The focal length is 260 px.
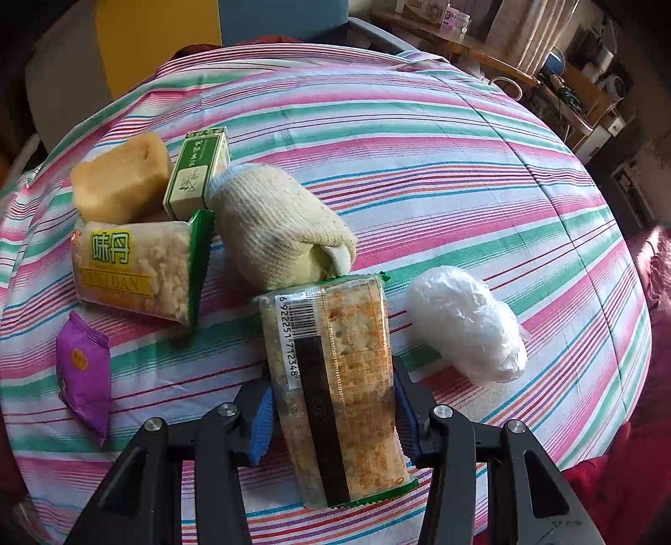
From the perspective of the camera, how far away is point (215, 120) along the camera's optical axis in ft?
0.60

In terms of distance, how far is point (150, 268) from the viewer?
3.99 inches

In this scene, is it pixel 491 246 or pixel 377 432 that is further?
pixel 491 246

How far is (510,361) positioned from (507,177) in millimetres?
198

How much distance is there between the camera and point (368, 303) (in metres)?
0.10

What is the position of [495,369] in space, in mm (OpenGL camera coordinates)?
(74, -35, -97)

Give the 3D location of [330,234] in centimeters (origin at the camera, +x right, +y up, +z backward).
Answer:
(-0.2, 2.5, -10.8)

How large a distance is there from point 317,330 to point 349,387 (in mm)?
25

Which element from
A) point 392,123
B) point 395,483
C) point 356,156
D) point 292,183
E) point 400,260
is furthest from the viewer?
point 392,123

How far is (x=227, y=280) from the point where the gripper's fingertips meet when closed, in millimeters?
74

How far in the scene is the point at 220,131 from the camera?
5.50 inches

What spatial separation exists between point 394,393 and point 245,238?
0.09 metres

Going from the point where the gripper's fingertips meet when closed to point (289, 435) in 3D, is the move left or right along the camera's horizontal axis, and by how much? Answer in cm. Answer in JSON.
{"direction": "left", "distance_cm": 1.9}

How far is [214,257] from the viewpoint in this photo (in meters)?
0.14

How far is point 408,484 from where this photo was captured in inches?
3.51

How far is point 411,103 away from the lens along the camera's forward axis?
0.22 meters

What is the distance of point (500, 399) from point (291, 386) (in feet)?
0.40

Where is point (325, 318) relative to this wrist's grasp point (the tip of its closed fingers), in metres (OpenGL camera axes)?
(-0.004, 0.027, 0.034)

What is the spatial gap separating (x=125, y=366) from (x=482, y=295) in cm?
19.5

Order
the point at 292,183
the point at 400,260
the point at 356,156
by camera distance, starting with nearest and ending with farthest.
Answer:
the point at 292,183 → the point at 400,260 → the point at 356,156

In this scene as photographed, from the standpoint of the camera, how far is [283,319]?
0.10 m

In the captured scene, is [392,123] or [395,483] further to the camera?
[392,123]

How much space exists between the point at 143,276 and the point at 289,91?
235 mm

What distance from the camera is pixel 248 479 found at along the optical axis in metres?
0.10

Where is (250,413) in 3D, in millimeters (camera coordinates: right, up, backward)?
(-27, -40, -76)

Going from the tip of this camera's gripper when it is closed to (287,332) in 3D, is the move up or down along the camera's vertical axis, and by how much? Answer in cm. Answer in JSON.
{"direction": "up", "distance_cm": 2.2}

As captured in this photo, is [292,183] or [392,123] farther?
[392,123]
